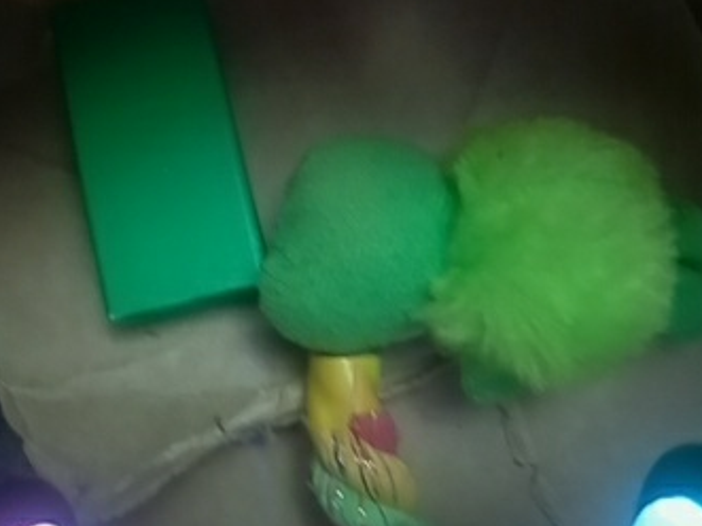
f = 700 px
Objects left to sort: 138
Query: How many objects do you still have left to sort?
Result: 138 objects
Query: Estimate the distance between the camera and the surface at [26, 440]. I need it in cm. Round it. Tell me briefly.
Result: About 13 centimetres.
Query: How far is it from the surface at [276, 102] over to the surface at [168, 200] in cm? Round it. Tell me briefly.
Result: Somewhere around 3 centimetres.
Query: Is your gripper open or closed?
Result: Open
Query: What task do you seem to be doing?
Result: I seem to be reaching down to pick up one of the objects lying below my gripper.
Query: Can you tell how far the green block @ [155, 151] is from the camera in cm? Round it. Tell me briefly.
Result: About 13 centimetres from the camera.
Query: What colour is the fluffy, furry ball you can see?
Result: The fluffy ball is bright lime green.
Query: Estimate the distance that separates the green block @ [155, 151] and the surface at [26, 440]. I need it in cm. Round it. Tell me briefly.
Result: 6 centimetres or so.
